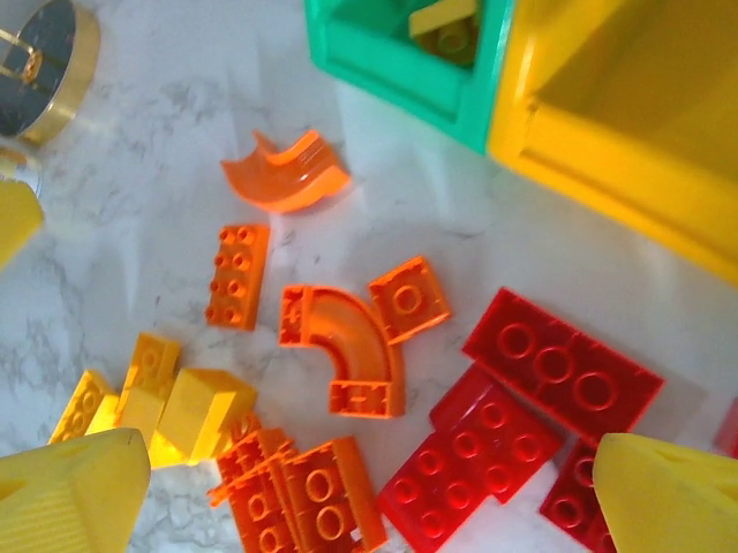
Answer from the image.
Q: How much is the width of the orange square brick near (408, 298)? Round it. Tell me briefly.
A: I'd put it at 3cm.
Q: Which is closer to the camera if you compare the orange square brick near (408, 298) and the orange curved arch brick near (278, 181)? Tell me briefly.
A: the orange square brick
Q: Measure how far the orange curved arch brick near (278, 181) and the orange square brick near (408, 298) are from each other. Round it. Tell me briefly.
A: The distance is about 11cm.
